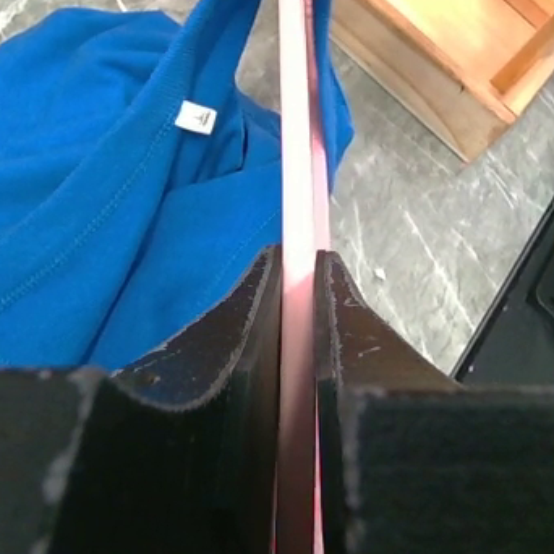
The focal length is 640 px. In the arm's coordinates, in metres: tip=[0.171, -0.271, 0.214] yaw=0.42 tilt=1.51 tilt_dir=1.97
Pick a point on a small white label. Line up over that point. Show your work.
Small white label: at (196, 119)
Where the gripper would land: (135, 447)
Gap right in the picture ≈ -0.018 m (measured parallel to the ground, though from here the point appears right of the landing spot)
Gap up in the picture ≈ 0.104 m
Picture right, in the arm's axes = (cos(yaw), sin(yaw)) = (cos(0.42), sin(0.42)) = (0.913, 0.408)
Picture up, in the arm's axes = (-sin(yaw), cos(yaw)) = (-0.408, 0.913)
Move = gap right × picture right + gap up × picture up = -0.018 × (0.913, 0.408) + 0.104 × (-0.408, 0.913) = (-0.059, 0.088) m
New position = tip + move = (0.171, -0.271) + (-0.059, 0.088) = (0.112, -0.183) m
Distance to move = √((-0.059)² + 0.088²) = 0.106 m
Lined up before moving (within 0.02 m)? 0.106 ≥ 0.02, so no
